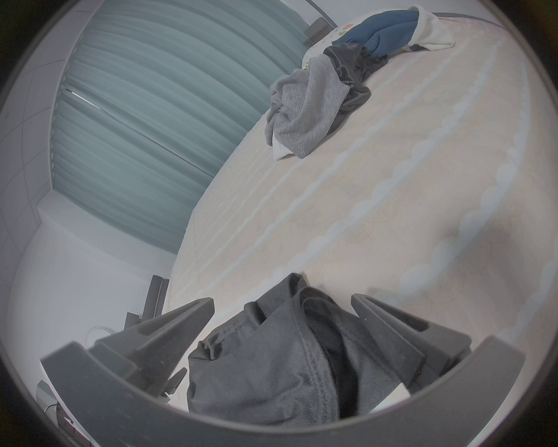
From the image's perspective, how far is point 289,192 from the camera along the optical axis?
22.8 centimetres

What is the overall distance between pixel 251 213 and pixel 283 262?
15.2cm

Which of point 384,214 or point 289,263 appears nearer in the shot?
point 384,214

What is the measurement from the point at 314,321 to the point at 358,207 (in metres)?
0.11

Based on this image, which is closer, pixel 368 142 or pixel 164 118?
pixel 368 142

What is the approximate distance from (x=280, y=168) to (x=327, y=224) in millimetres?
181

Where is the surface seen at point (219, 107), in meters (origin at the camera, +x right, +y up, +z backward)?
(-0.501, 0.985, -1.033)

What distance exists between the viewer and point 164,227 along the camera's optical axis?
5.809ft

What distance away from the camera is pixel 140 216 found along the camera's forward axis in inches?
61.16

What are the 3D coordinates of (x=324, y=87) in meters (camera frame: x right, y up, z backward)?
(0.070, 0.211, -0.179)

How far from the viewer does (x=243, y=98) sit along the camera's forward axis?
1.02 meters

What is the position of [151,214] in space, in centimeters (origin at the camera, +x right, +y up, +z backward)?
(-164.8, 11.8, -158.7)

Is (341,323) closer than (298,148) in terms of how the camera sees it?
Yes

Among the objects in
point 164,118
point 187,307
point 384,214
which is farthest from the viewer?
point 164,118

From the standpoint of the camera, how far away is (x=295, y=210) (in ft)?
0.66

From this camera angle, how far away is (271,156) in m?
0.36

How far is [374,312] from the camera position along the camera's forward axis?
0.207 feet

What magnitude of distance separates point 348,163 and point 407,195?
0.08m

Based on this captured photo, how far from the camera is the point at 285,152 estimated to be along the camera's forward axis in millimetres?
268

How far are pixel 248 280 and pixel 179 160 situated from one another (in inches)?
62.56

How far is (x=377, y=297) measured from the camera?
0.09 meters

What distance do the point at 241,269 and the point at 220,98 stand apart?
1.41 m

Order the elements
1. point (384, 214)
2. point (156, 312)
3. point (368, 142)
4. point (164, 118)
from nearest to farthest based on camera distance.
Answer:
point (384, 214) → point (368, 142) → point (164, 118) → point (156, 312)
